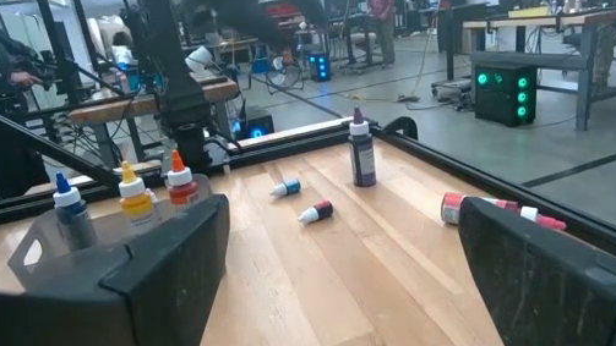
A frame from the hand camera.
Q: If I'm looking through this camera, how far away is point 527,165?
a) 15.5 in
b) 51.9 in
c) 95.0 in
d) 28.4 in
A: c
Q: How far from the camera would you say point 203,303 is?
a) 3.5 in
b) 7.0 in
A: a
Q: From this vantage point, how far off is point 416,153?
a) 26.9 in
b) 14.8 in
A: a
